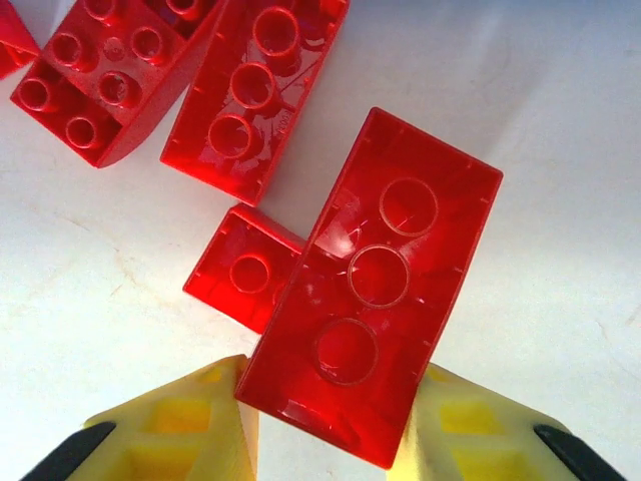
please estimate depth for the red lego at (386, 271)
8.0 cm
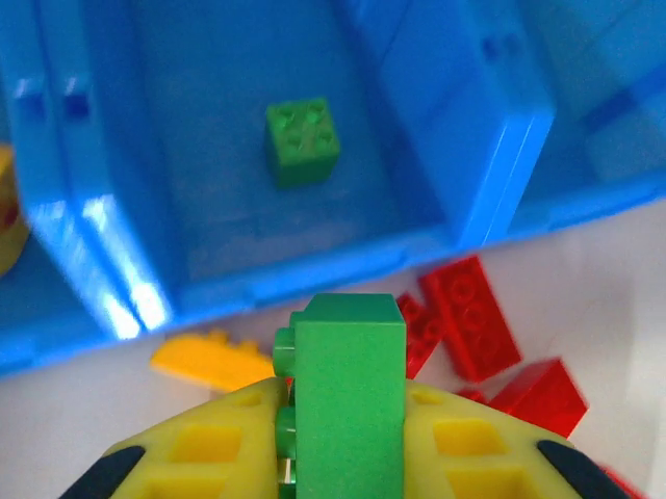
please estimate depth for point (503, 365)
22.0 cm
